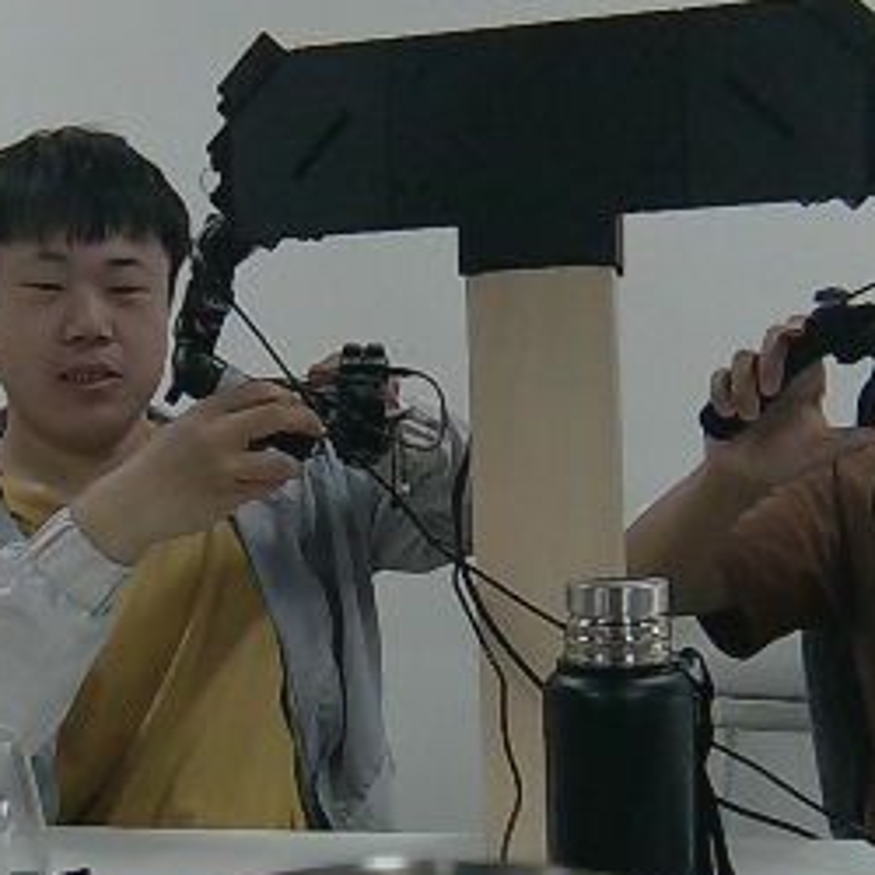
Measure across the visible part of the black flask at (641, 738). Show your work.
Actual span ~ 7.0 cm
Opposite edges: (544, 738), (698, 738)
Span in the image = 698 - 544 = 154 px
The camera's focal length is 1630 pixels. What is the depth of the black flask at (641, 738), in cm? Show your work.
Depth = focal length * actual span / span in the image = 1630 * 7.0 / 154 = 74.1 cm
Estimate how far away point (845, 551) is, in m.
1.482
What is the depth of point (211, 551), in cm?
136.7
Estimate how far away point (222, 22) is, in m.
2.370
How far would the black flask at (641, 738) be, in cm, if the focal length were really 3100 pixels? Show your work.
Depth = focal length * actual span / span in the image = 3100 * 7.0 / 154 = 140.9 cm
